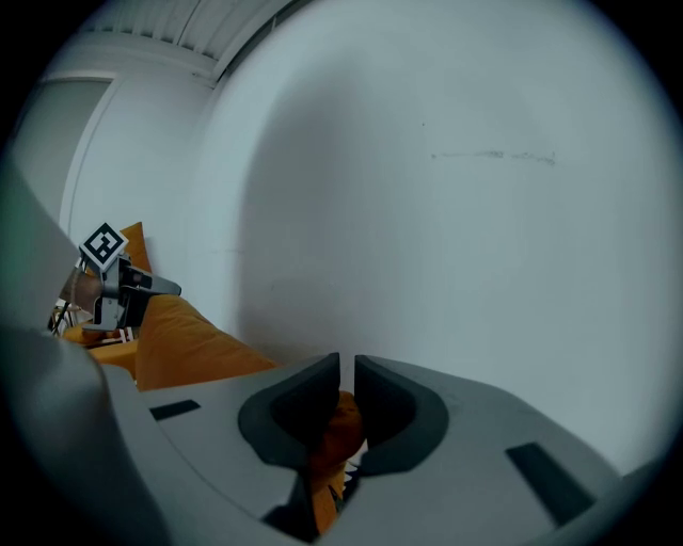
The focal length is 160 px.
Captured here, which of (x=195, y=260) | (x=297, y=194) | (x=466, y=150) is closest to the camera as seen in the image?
(x=466, y=150)

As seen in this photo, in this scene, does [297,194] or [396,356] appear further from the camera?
[297,194]

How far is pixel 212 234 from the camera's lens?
0.365 metres

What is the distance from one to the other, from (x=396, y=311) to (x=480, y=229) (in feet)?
0.270

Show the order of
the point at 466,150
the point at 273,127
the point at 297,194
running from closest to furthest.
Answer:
the point at 466,150 → the point at 297,194 → the point at 273,127

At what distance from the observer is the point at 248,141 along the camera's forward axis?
0.840 ft

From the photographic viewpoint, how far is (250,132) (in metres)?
0.255

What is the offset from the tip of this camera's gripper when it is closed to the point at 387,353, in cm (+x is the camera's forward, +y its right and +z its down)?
(1.6, 4.2, 1.4)

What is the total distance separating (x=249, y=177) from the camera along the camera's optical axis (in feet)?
0.789

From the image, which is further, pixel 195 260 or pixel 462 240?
pixel 195 260

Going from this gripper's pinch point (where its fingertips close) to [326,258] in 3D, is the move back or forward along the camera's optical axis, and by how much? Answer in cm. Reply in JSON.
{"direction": "forward", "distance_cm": 4.5}

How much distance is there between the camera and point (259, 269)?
0.220m

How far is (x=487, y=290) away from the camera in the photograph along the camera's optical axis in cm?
8.4

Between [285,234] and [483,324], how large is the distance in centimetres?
20.6

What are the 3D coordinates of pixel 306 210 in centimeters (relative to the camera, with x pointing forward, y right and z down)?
(16.4, -4.1, -6.5)

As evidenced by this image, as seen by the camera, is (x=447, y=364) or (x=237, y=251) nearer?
(x=447, y=364)

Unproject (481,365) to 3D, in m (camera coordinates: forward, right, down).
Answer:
(0.083, 0.095, 0.065)

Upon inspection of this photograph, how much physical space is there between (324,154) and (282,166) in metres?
0.076

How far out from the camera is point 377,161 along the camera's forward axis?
120 millimetres

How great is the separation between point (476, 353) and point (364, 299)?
94 mm

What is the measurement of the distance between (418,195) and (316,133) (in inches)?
5.76

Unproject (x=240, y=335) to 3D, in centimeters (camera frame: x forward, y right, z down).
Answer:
(28.1, -21.0, 12.8)

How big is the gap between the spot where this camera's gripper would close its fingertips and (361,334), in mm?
35

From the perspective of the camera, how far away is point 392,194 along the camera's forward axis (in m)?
0.115

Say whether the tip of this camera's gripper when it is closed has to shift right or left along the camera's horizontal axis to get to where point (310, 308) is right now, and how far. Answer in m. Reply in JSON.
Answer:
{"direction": "left", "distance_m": 0.030}

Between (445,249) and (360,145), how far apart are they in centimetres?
11.8

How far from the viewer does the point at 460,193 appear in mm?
89
